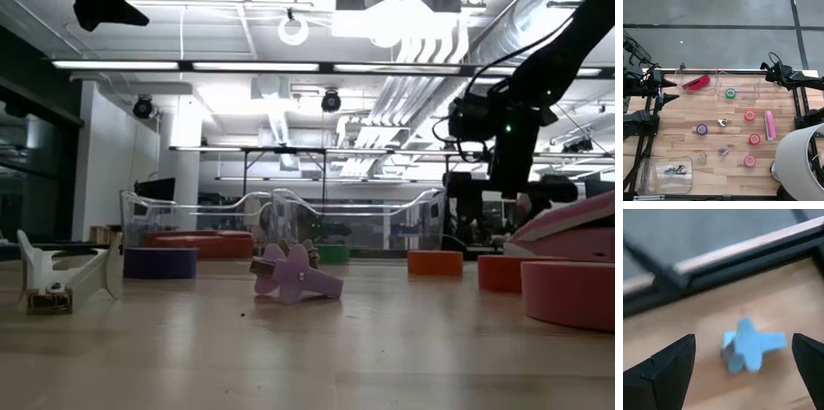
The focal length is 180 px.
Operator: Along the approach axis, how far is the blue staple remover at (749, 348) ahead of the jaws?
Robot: 8 millimetres
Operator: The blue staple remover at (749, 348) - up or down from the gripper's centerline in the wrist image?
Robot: Down
